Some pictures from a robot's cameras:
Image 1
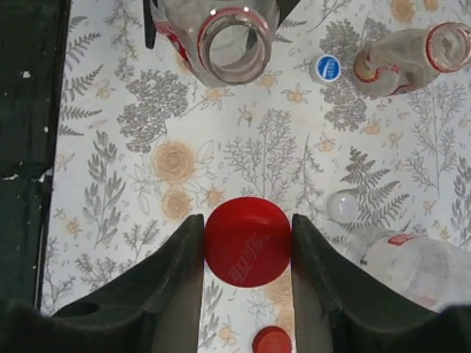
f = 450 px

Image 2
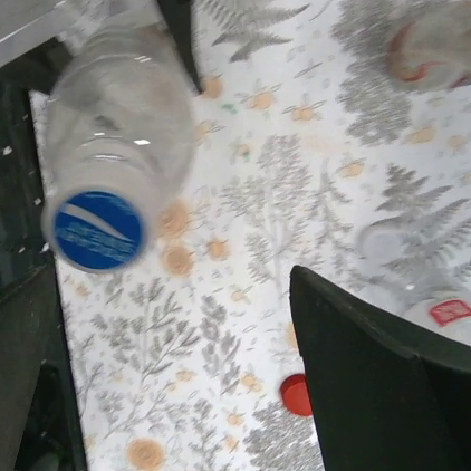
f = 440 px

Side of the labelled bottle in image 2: left.
